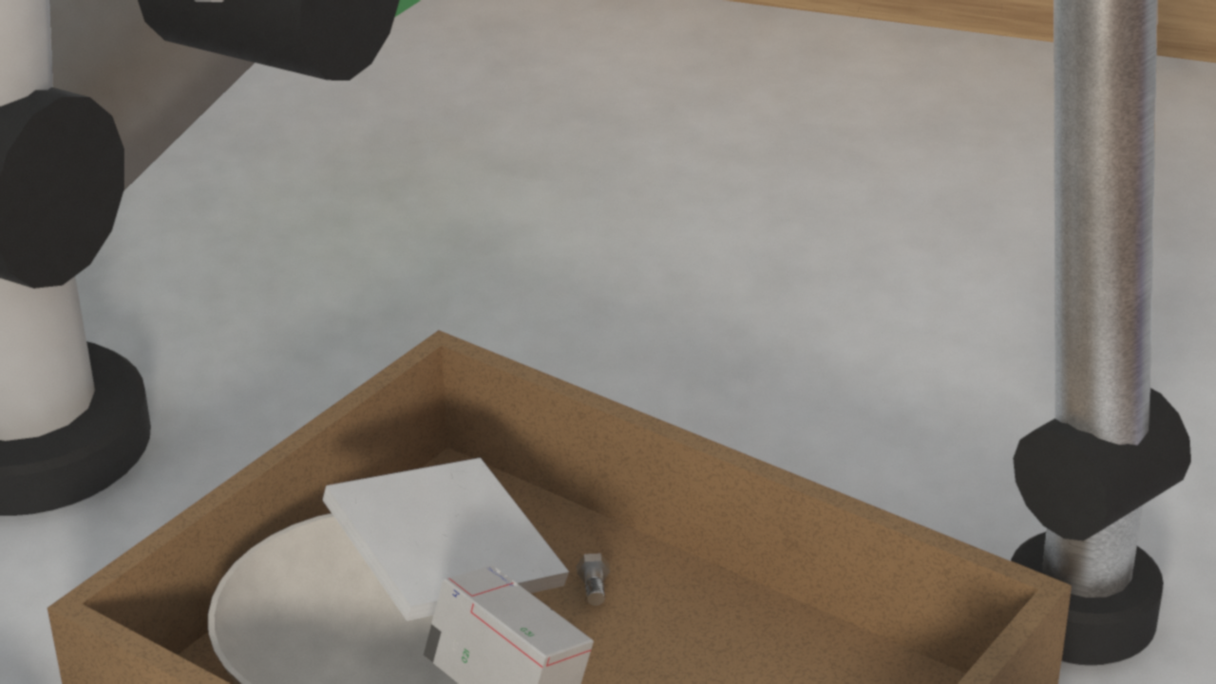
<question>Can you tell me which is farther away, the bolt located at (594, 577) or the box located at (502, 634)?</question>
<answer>bolt</answer>
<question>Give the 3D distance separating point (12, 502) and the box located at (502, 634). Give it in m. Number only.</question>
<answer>0.372</answer>
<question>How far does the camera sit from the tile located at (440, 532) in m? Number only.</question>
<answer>1.123</answer>
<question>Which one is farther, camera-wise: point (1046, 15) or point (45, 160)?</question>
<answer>point (1046, 15)</answer>
